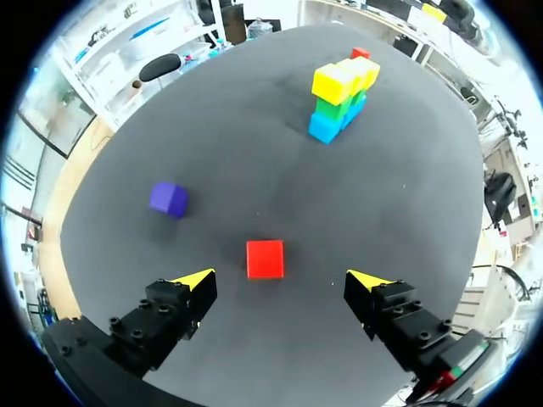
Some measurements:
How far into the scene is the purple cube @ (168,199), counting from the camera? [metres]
The distance between the lens and the purple cube @ (168,199) is 0.153 metres.
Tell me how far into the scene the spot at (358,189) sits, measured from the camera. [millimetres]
The spot at (358,189) is at a depth of 189 millimetres.
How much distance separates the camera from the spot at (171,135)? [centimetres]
Along the camera's viewing axis, the spot at (171,135) is 21.0 centimetres out.
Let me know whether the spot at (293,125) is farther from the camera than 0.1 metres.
Yes
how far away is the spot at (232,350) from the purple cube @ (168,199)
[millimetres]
distance from the purple cube @ (168,199) to the spot at (232,350) is roughly 170 millimetres
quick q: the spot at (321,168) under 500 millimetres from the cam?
Yes
